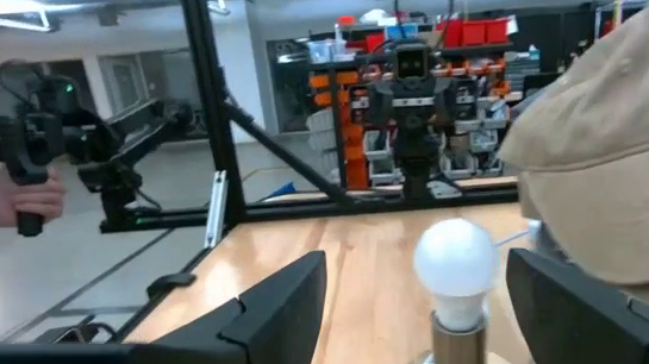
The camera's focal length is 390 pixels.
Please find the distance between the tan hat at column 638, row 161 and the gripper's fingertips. 16.6 cm away.
